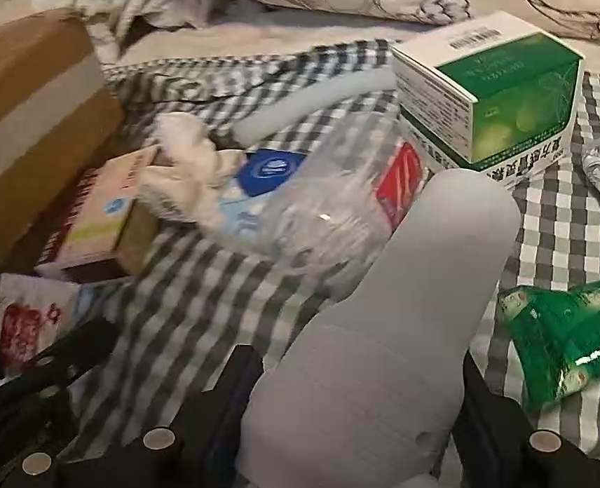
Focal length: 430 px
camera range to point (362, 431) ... 7.7 centimetres
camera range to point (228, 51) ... 47.6 centimetres
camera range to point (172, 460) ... 7.0 centimetres
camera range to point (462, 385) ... 9.0 centimetres
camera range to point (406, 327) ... 9.1 centimetres
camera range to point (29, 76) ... 23.8 centimetres
